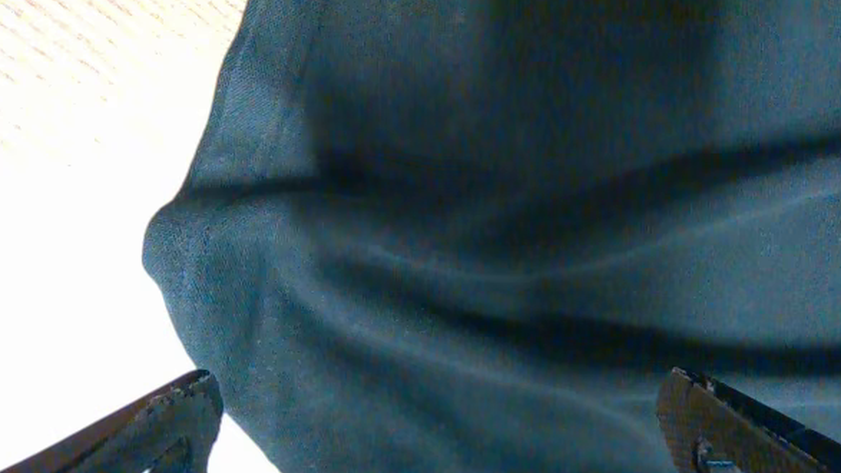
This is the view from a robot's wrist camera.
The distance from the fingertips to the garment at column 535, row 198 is 0.105 m.
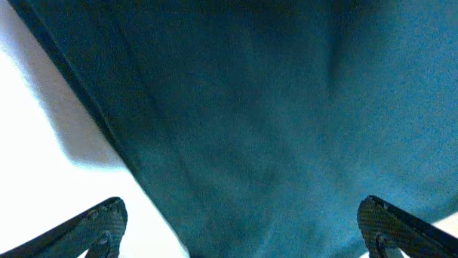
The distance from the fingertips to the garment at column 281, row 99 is 0.057 m.
